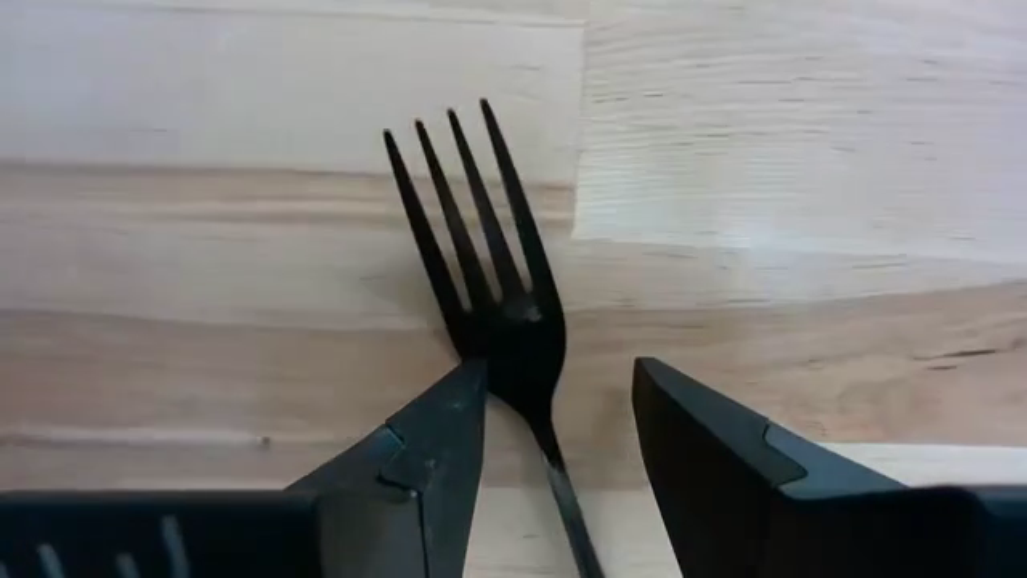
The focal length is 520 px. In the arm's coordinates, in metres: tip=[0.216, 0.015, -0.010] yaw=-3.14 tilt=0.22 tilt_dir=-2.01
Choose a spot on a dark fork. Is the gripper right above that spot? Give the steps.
Dark fork: at (507, 331)
Going straight down, the gripper lands at: (561, 378)
Error right in the image: about -0.012 m
Error up in the image: about 0.011 m
Image right, in the arm's axes = (cos(yaw), sin(yaw)) = (cos(-3.14), sin(-3.14)) = (-1.000, -0.002)
Image up, in the arm's axes = (-sin(yaw), cos(yaw)) = (0.002, -1.000)
Move = error right * image right + error up * image up = -0.012 * (-1.000, -0.002) + 0.011 * (0.002, -1.000) = (0.012, -0.011) m
New position = tip + move = (0.216, 0.015) + (0.012, -0.011) = (0.228, 0.004) m
Distance to move = sqrt(0.012^2 + (-0.011)^2) = 0.016 m
Lined up (within 0.02 m)? 0.016 < 0.02, so yes
